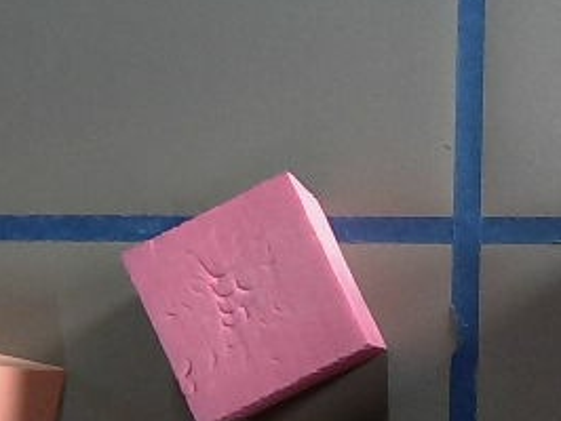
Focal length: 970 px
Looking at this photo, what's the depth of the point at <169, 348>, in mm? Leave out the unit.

310

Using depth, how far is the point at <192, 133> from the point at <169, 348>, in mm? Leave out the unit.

101

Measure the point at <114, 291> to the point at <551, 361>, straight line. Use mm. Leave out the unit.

165

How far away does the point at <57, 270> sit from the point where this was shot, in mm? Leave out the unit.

384

